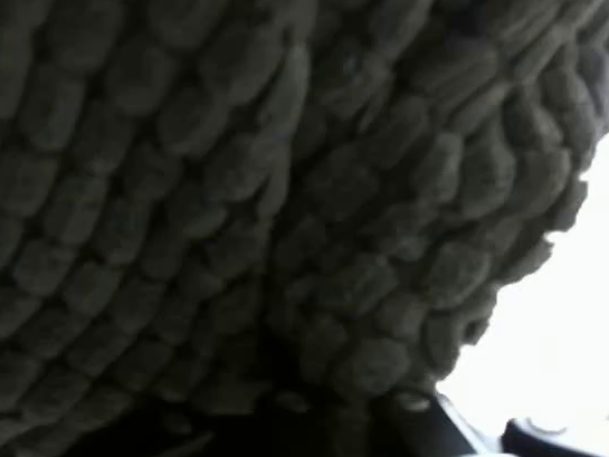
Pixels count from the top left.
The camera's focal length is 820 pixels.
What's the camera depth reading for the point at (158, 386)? about 12.7 centimetres
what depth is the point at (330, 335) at about 12.5 centimetres
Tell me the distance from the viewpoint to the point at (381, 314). about 12.6 centimetres
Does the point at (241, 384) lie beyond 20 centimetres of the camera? no
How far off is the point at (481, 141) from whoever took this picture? about 12.1 centimetres
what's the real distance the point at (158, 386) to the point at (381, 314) about 3.6 centimetres
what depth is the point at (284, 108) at about 10.5 centimetres
